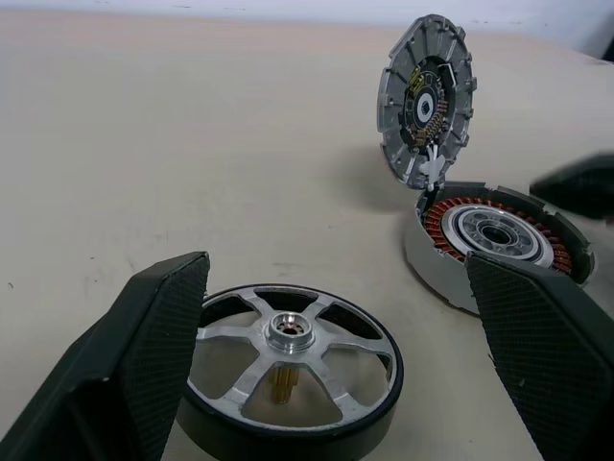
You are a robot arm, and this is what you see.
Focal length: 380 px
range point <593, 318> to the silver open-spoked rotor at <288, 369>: 0.097 m
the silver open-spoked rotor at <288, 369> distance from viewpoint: 0.136 m
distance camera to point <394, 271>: 0.206 m
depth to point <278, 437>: 0.102 m
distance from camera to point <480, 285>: 0.098 m
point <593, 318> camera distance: 0.065 m
